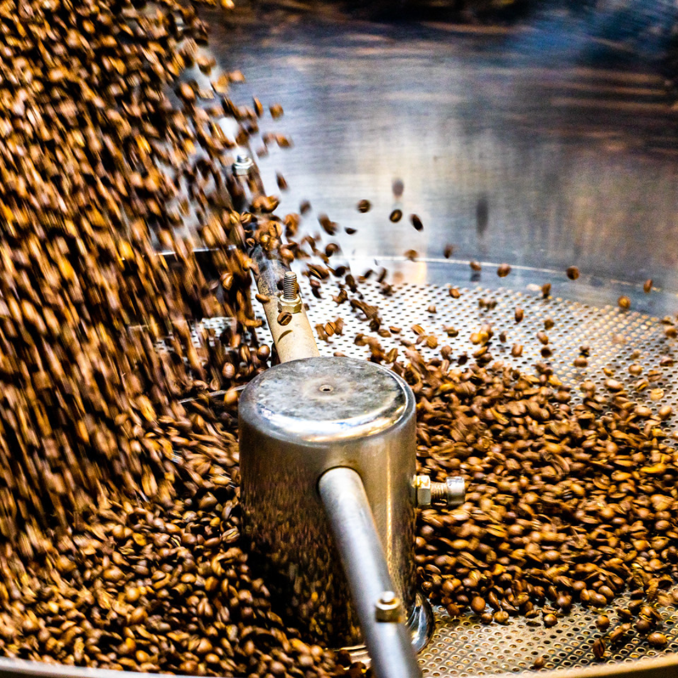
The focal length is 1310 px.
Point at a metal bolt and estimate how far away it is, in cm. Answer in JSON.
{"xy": [440, 491], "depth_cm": 81.3}
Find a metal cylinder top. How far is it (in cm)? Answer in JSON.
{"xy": [324, 399], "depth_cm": 78.2}
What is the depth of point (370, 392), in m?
0.792
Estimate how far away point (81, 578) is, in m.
0.839
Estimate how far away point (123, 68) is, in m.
0.982
